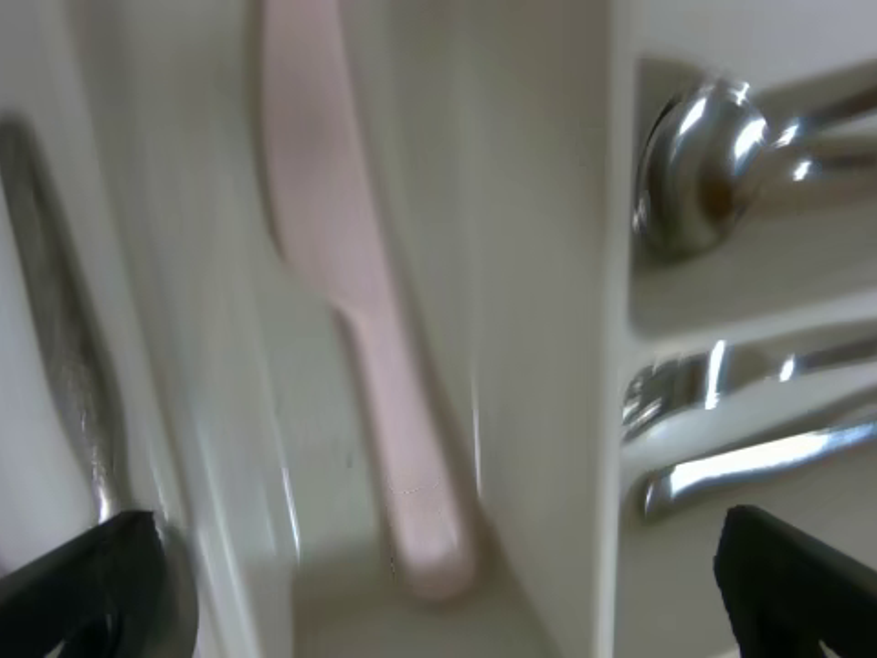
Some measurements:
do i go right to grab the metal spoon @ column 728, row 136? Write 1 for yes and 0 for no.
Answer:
1
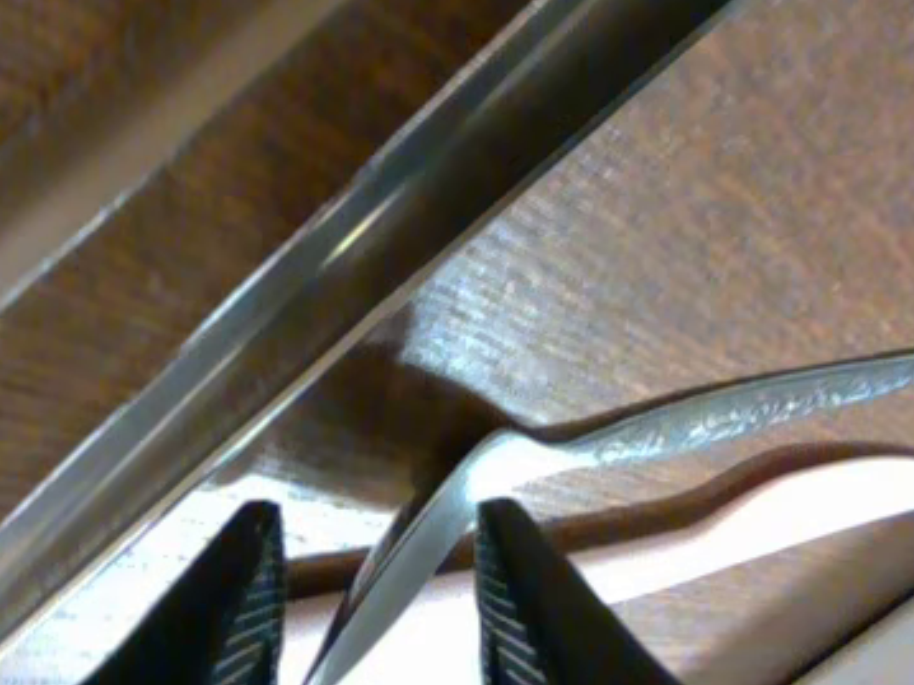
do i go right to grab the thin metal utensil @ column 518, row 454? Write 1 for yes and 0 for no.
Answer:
1
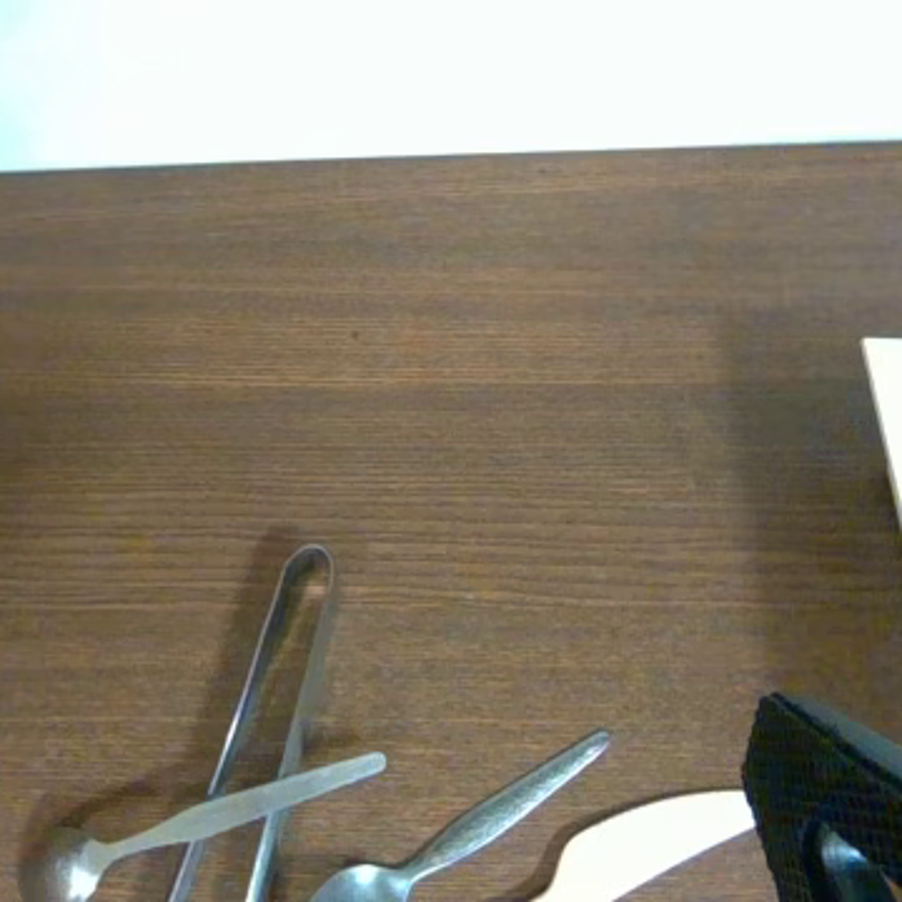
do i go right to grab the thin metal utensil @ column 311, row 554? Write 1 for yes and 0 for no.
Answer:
0
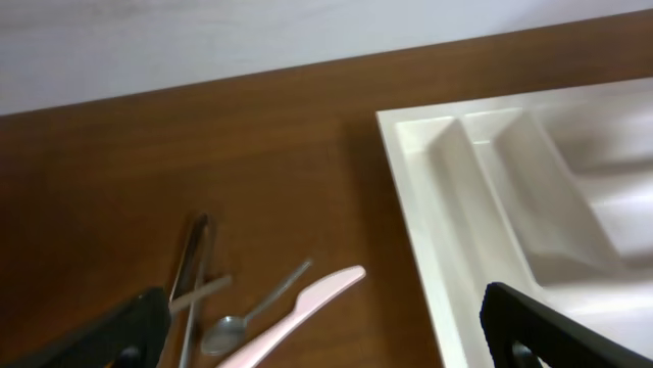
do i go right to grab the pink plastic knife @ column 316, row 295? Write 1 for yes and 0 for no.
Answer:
0
